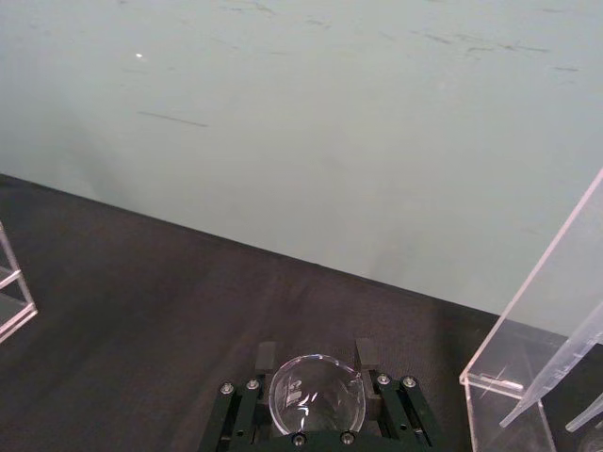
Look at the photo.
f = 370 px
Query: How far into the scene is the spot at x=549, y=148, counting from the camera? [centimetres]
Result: 45.7 centimetres
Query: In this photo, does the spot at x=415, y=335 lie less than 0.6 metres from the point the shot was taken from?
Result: yes
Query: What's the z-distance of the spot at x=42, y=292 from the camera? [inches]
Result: 10.0 inches
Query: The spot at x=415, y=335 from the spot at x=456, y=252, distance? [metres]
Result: 0.357 metres
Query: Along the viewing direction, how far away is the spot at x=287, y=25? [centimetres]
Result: 47.3 centimetres
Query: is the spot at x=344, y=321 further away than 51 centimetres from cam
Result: no
